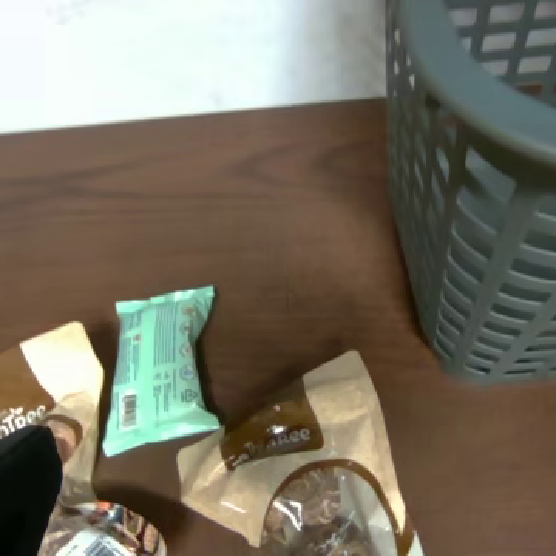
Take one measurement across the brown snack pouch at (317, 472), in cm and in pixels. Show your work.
Actual size: about 13.6 cm
Endpoints: (193, 508), (390, 451)
Size in pixels = sqrt((390 - 193)^2 + (508 - 451)^2) = 205 px
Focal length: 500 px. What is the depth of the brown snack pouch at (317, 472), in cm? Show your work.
Depth = focal length * actual size / size in pixels = 500 * 13.6 / 205 = 33.2 cm
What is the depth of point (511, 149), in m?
0.148
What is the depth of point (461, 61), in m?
0.164
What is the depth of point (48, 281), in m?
0.474
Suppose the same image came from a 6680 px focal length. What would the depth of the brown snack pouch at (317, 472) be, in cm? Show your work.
Depth = focal length * actual size / size in pixels = 6680 * 13.6 / 205 = 443.2 cm
